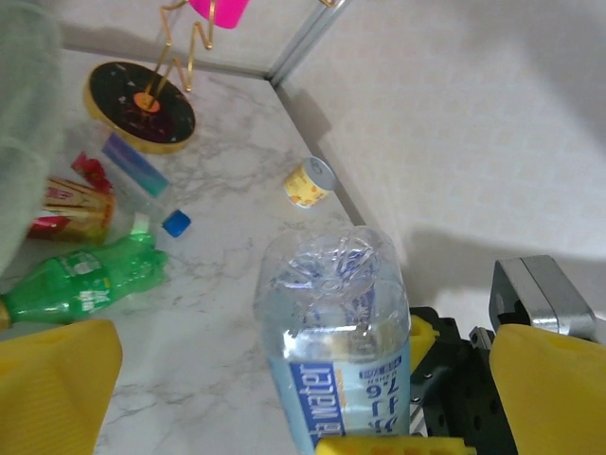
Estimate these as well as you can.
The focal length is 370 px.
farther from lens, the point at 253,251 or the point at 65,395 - the point at 253,251
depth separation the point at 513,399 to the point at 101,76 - 42 cm
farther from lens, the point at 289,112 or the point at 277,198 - the point at 289,112
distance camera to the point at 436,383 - 22 cm
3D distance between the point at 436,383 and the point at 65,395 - 20 cm
